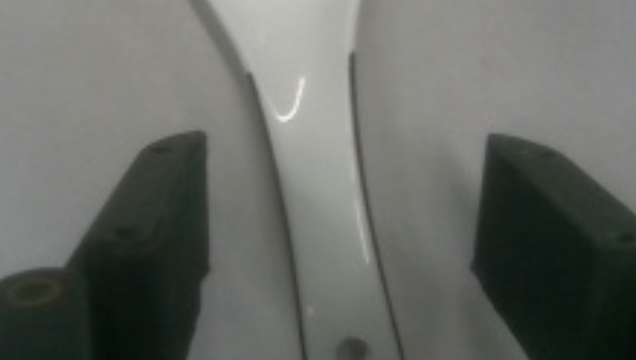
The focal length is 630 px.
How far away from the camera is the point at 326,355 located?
118mm

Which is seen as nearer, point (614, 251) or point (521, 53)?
point (614, 251)

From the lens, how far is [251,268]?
12.0 cm

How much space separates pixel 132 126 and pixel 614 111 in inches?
3.62

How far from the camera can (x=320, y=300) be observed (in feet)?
0.391

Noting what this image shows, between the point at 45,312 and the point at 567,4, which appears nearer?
the point at 45,312

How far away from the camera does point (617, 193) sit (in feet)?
0.390

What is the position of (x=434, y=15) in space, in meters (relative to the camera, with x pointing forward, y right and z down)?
(0.122, 0.023, -0.032)

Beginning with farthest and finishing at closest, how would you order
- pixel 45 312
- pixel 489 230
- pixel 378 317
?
pixel 378 317 → pixel 489 230 → pixel 45 312

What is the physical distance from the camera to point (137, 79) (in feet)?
0.405

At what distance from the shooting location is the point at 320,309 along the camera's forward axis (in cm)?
11.9

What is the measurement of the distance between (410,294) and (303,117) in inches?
1.52

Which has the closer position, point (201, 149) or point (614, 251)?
point (614, 251)

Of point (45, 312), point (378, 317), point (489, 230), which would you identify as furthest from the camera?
point (378, 317)

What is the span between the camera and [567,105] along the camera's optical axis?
120 millimetres

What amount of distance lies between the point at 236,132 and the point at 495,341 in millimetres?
61

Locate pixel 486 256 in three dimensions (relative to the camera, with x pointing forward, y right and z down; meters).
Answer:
(0.098, 0.025, 0.011)

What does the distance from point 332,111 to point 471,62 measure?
1.11 inches

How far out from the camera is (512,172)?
8.5 cm

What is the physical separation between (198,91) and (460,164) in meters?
0.052

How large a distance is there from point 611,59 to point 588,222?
6.0 centimetres

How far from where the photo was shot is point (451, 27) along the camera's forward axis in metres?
0.122

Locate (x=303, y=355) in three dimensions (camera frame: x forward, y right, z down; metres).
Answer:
(0.119, -0.003, 0.032)
